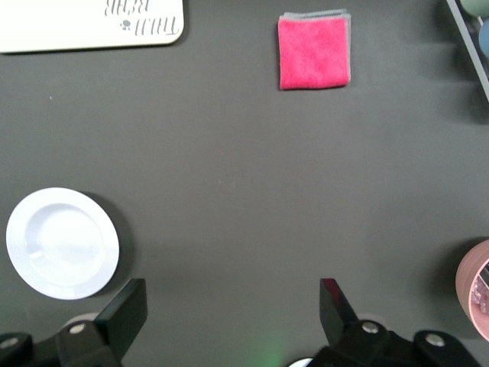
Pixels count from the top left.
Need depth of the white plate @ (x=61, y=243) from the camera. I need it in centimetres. 58
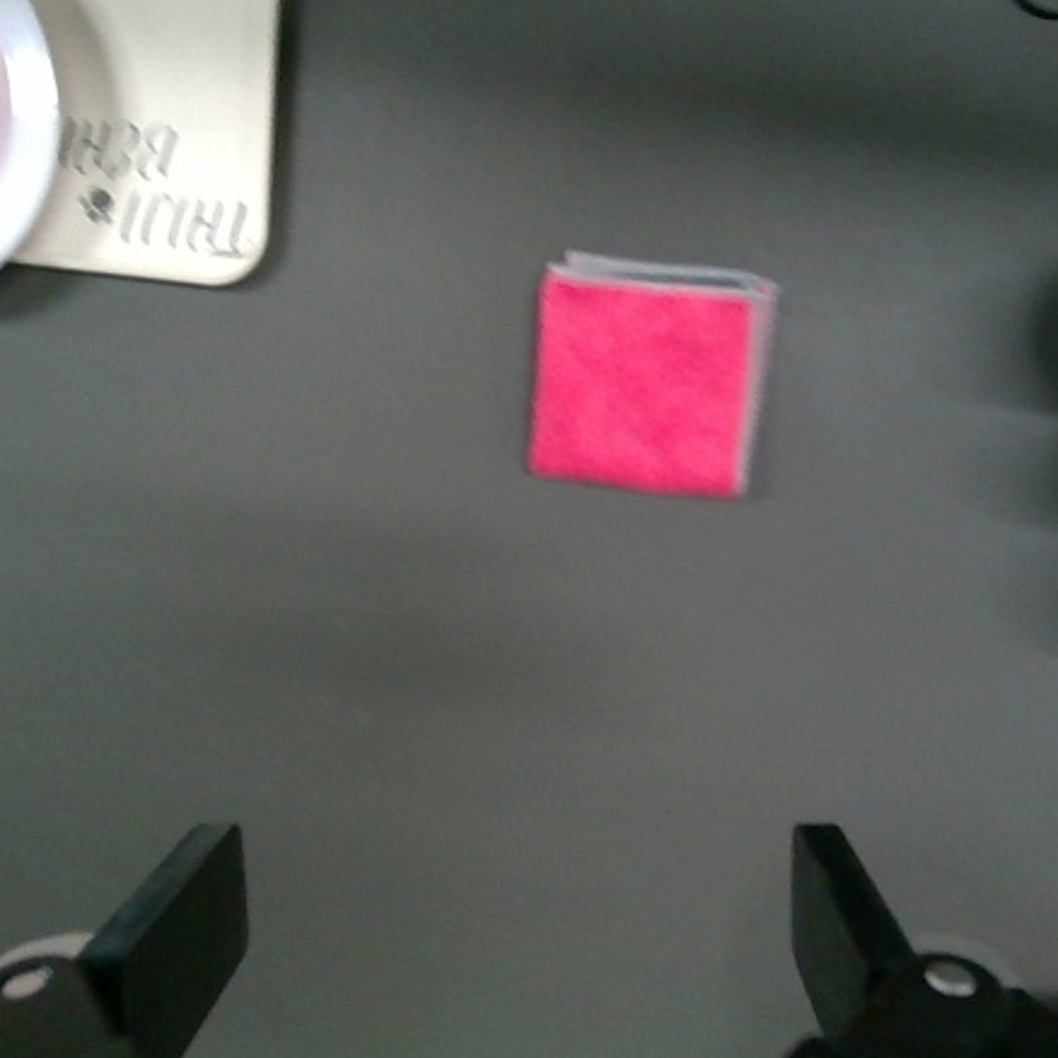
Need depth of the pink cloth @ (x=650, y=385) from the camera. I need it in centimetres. 51
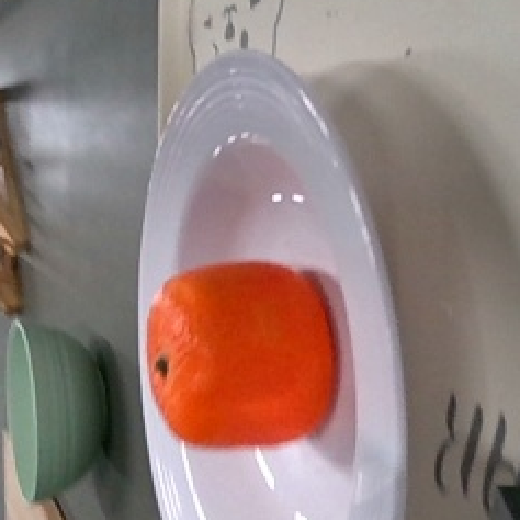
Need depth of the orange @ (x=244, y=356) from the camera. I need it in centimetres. 27
